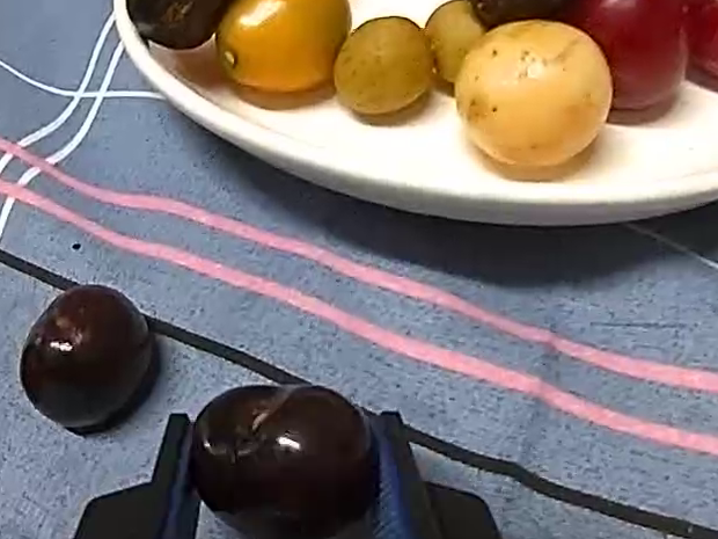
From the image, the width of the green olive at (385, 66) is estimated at 2.6 centimetres.
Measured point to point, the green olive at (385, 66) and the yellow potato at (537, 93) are 4.5 centimetres apart.
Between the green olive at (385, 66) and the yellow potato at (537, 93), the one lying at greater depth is the green olive.
